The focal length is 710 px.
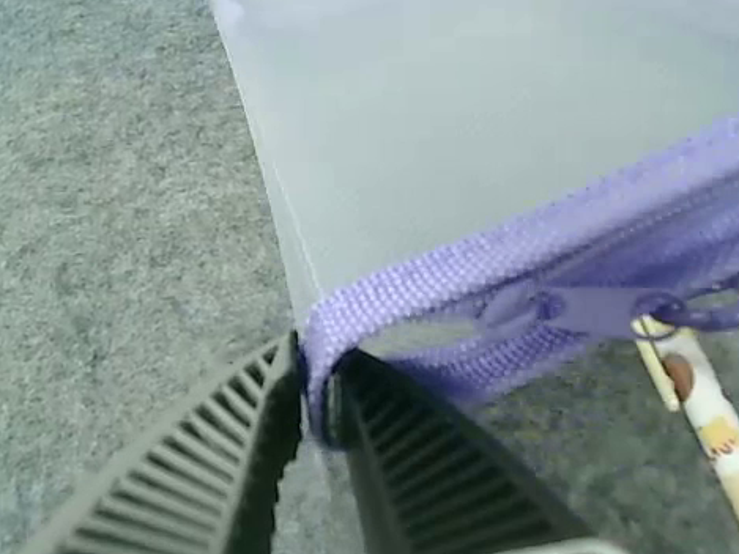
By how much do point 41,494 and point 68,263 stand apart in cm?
7.8

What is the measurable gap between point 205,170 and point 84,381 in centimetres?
8.4

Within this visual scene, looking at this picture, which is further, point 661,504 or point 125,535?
point 661,504

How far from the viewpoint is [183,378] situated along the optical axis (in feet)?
0.711

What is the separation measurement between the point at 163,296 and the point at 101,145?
0.252 feet

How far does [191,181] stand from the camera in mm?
254

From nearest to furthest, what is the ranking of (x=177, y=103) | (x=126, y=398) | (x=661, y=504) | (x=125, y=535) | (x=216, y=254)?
1. (x=125, y=535)
2. (x=661, y=504)
3. (x=126, y=398)
4. (x=216, y=254)
5. (x=177, y=103)

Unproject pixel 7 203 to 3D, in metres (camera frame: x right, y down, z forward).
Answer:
(-0.135, -0.027, 0.263)

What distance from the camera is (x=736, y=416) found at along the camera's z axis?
187 mm

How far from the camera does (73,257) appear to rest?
0.245m

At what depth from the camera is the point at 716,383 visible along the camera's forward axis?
0.185 metres

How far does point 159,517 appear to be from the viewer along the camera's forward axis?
8.5 centimetres

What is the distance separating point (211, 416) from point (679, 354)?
0.134m

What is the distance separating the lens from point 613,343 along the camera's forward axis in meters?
0.200

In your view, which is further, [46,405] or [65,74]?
[65,74]

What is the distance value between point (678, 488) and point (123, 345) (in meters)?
0.163

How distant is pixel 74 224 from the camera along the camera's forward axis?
0.252m

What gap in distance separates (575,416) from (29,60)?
262 millimetres

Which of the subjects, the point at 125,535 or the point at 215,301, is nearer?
the point at 125,535

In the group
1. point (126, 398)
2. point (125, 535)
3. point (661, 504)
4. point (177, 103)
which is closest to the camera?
point (125, 535)

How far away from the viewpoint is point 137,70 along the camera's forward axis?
0.287 m

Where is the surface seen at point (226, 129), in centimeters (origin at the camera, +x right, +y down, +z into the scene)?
(-5.4, -5.5, 26.4)

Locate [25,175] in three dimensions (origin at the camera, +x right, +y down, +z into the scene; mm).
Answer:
(-131, -39, 268)
